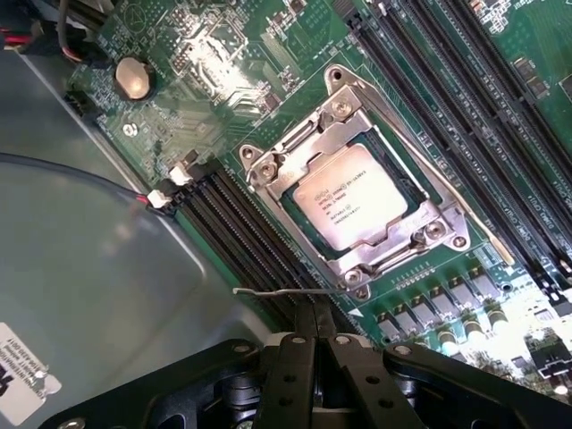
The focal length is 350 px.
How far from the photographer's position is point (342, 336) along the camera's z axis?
11.7 centimetres

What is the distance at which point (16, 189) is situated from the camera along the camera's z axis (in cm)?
14.8

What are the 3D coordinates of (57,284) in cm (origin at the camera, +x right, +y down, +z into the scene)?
(-9.1, 2.7, 14.0)

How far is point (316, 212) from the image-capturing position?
0.171 meters

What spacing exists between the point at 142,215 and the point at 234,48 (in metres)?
0.100

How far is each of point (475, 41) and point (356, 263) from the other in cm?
10.7

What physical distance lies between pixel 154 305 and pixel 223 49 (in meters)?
0.126

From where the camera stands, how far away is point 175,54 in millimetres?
172

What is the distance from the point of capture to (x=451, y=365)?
0.094m

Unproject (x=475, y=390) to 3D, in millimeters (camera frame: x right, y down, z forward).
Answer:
(45, 40, 82)

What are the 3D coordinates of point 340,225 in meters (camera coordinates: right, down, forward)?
(0.027, 0.003, 0.171)

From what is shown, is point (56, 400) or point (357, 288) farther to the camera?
point (357, 288)

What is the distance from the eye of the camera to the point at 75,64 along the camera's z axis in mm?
195

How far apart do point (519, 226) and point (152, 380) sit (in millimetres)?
155

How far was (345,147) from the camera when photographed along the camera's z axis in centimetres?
15.8

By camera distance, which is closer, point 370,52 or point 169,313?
point 370,52

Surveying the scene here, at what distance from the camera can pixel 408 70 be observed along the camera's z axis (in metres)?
0.143

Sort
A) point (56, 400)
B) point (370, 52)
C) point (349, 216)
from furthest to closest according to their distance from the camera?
point (349, 216) > point (370, 52) > point (56, 400)

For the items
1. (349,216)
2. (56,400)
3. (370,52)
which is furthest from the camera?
(349,216)

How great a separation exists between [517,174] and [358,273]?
8.2 cm

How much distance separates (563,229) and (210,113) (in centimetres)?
17.0

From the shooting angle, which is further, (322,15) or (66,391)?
(322,15)

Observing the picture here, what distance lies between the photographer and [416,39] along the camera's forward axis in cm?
13.9
